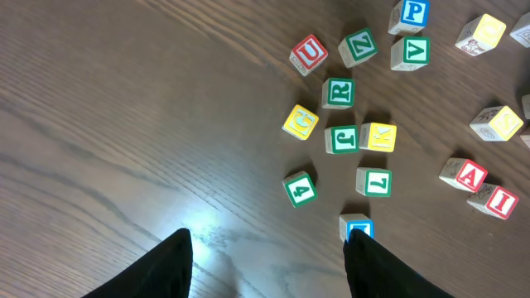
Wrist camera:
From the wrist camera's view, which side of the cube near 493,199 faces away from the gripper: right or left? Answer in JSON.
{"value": "right"}
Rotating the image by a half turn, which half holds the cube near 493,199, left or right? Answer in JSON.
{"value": "left"}
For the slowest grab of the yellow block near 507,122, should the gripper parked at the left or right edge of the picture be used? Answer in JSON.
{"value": "left"}
